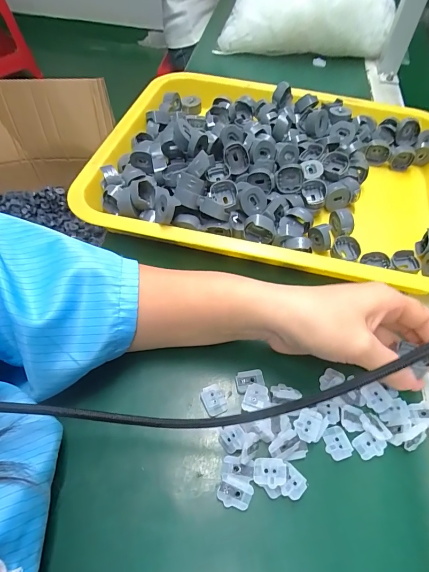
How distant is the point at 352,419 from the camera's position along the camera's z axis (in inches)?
8.52

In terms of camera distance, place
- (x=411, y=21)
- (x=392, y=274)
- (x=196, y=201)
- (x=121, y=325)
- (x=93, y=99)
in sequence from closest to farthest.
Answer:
(x=121, y=325), (x=392, y=274), (x=196, y=201), (x=411, y=21), (x=93, y=99)

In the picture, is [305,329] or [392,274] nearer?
[305,329]

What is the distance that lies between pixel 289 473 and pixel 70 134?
1.168 metres

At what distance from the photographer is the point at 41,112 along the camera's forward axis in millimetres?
1046

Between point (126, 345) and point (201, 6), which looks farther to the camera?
point (201, 6)

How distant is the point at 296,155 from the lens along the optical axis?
0.358m

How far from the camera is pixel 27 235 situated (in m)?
0.247

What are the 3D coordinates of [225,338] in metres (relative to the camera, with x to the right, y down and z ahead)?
(0.008, 0.039, 0.234)

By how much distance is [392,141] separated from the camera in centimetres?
41.6

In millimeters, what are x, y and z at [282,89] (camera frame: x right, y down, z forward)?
(86, -240, 428)

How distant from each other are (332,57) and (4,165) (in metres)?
1.010

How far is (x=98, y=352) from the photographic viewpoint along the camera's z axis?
21.4cm

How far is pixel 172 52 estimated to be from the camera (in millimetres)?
1143

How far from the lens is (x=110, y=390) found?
0.788ft

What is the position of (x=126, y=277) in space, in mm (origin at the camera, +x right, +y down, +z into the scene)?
(-59, -4, 227)

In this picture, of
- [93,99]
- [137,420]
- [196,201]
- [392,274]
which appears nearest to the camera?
[137,420]

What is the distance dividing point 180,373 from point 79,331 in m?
0.087

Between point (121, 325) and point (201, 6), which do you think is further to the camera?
point (201, 6)

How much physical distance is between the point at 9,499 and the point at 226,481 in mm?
118

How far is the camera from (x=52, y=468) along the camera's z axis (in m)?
0.185

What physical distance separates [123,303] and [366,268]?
197 mm

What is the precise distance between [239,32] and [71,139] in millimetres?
707
